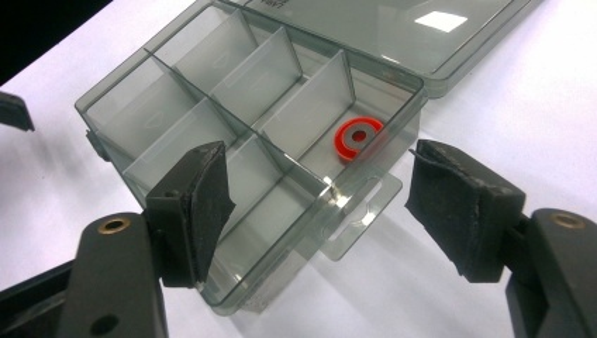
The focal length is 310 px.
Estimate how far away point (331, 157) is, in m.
0.179
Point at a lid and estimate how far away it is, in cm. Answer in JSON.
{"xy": [428, 35], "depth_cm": 20.2}
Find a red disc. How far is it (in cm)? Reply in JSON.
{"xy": [347, 151], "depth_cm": 17.0}
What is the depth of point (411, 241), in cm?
14.4
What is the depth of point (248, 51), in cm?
23.4
